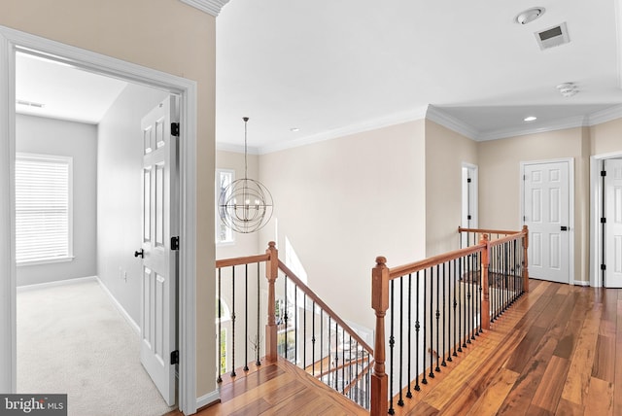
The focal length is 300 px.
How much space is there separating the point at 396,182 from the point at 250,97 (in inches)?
98.0

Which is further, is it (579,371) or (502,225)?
(502,225)

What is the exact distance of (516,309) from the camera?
148 inches

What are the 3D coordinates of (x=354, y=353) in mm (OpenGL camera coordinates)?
(884, -2969, -6184)

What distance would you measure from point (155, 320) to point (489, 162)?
6006 mm

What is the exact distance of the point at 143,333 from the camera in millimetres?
2482

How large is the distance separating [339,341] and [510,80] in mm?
5536

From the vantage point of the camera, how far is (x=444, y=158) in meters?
4.81

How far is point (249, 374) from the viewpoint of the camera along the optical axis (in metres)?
2.42

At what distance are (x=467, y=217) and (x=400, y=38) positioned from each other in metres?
4.47

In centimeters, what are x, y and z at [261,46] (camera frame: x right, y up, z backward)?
(-44, 144, -270)

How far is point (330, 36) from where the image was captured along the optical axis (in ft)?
8.30

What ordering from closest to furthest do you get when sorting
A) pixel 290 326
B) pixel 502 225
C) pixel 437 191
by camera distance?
pixel 437 191 → pixel 502 225 → pixel 290 326

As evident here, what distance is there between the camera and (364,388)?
5418 mm

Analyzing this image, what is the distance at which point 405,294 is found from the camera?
4.73m

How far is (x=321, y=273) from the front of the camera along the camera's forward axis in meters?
5.92

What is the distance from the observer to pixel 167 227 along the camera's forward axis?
78.7 inches

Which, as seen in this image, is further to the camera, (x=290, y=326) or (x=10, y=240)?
(x=290, y=326)

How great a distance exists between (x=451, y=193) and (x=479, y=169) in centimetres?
146

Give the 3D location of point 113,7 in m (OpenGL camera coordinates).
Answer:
(-1.07, 1.09, -1.64)

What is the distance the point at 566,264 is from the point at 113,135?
7182mm

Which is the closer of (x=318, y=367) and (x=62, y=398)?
(x=62, y=398)

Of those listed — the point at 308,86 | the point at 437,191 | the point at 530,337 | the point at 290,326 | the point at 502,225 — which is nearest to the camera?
the point at 530,337
